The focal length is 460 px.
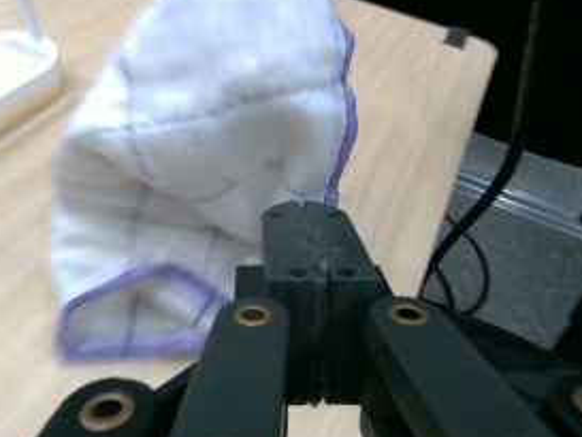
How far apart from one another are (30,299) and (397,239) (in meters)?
0.213

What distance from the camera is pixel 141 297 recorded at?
21.6cm

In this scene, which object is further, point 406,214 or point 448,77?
point 448,77

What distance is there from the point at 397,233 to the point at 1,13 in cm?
40.1

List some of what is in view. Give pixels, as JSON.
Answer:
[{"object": "cloth", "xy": [205, 131]}]

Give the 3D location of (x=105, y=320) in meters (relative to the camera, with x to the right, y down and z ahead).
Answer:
(-0.089, 0.049, 0.219)

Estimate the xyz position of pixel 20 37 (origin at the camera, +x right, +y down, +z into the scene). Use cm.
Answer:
(-20.6, -13.8, 33.5)

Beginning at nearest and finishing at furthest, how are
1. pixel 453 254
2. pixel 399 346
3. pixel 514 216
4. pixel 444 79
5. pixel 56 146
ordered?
1. pixel 399 346
2. pixel 56 146
3. pixel 444 79
4. pixel 453 254
5. pixel 514 216

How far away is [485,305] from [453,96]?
794mm

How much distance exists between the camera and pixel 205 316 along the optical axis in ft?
0.716

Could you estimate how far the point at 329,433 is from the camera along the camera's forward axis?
0.213 metres

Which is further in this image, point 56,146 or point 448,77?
point 448,77

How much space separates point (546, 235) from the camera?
1.270m

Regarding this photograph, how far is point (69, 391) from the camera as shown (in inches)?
8.03

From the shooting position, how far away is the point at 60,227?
0.657ft

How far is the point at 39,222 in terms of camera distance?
0.260 m

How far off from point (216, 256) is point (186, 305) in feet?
0.091

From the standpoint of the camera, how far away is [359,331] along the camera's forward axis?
0.267 feet
